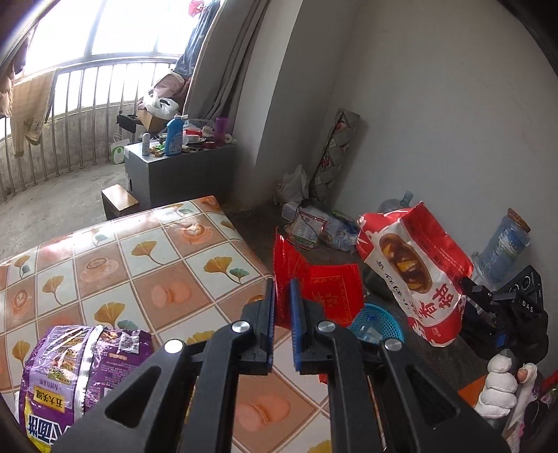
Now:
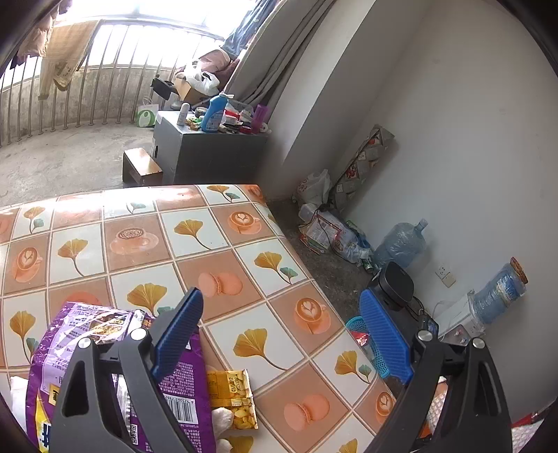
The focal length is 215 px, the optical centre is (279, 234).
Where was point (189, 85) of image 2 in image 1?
[151, 114]
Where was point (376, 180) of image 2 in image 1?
[352, 164]
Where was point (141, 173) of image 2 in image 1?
[119, 208]
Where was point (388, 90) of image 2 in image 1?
[344, 72]
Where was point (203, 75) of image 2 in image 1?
[160, 102]
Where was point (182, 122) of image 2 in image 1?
[146, 152]
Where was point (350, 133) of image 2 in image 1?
[317, 124]
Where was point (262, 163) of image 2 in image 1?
[235, 174]
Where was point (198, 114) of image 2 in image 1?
[161, 140]
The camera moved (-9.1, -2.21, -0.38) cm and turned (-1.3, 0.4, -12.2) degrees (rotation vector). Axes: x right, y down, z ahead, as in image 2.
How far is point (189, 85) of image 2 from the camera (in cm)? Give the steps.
In image 1: (151, 114)
Lens distortion: too large to triangulate
Depth ≈ 105.7 cm
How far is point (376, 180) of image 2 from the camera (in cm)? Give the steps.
In image 1: (352, 164)
Lens distortion: too large to triangulate
Depth ≈ 141.4 cm
